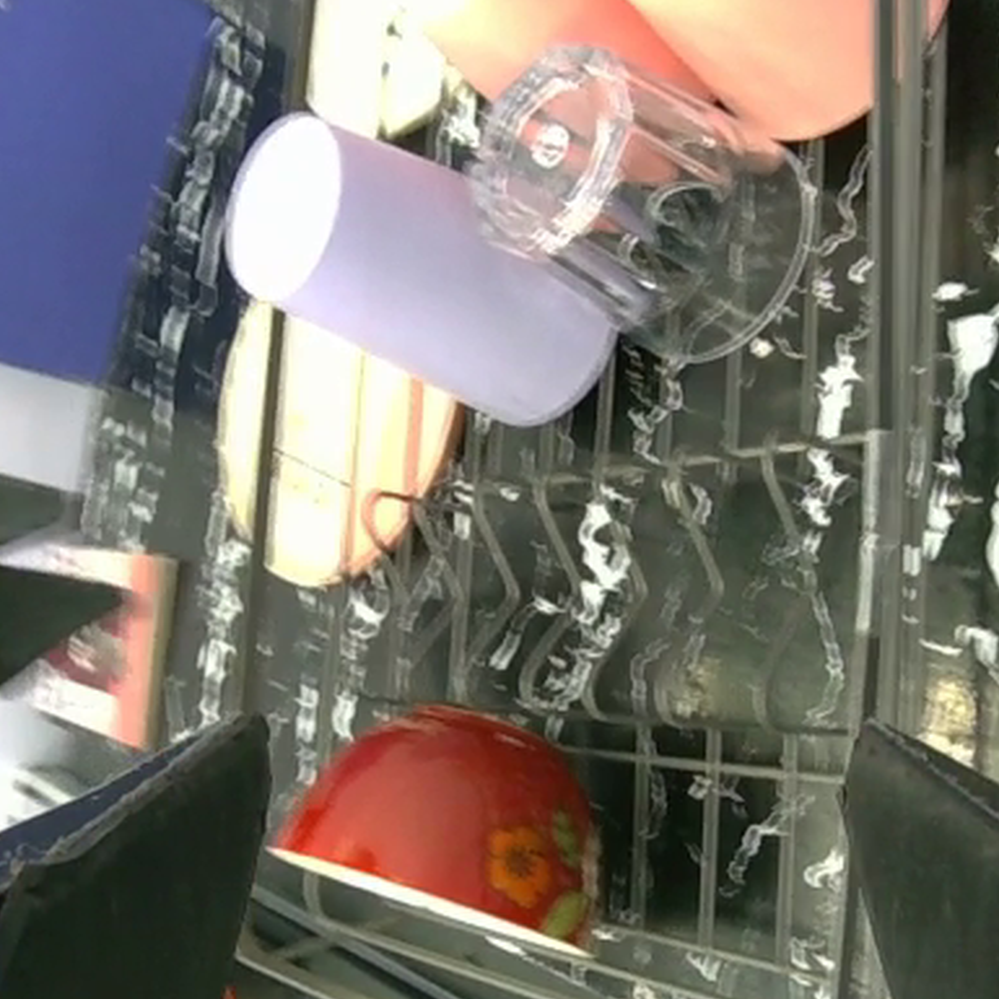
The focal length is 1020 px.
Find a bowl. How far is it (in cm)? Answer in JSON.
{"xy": [452, 816], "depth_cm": 31.1}
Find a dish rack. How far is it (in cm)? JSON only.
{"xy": [665, 577], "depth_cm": 40.0}
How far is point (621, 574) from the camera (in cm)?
41.5
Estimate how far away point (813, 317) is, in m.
0.367
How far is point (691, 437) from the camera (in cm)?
39.9
